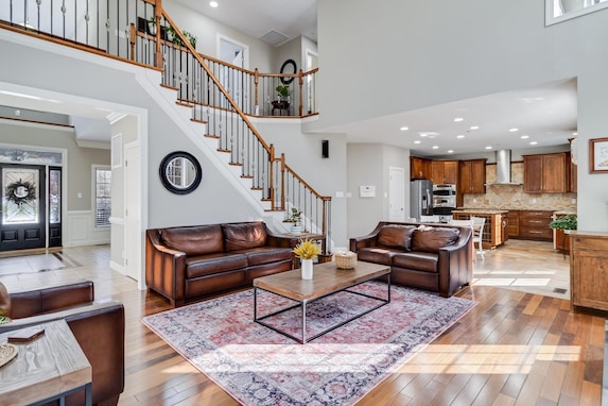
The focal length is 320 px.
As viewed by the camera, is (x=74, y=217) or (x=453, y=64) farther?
(x=74, y=217)

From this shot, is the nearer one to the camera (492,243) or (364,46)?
(364,46)

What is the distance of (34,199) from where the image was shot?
767cm

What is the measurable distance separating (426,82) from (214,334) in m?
4.49

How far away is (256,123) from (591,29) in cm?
518

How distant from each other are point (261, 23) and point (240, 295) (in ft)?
21.5

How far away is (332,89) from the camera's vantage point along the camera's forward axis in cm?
626

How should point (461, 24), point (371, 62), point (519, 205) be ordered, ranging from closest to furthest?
point (461, 24) → point (371, 62) → point (519, 205)

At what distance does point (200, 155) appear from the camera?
5.13 meters

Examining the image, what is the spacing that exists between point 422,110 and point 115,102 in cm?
444

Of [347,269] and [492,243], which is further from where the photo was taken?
[492,243]

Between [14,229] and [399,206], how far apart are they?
953 cm

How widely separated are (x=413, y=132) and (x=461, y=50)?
7.91ft

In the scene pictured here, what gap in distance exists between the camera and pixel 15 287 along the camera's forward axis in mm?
4464

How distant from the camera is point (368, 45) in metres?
5.65

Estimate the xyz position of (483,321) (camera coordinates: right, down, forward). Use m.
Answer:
(1.84, 1.21, 3.36)

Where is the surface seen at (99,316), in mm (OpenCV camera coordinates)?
(-1192, 657, 1852)

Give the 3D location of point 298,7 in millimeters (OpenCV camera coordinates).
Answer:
(-122, -4245, 7053)

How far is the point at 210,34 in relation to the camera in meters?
7.50

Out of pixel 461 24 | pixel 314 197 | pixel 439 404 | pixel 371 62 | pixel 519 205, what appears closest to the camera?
pixel 439 404

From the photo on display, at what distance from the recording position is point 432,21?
192 inches

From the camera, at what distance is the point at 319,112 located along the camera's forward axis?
257 inches

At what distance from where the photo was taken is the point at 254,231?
5275mm
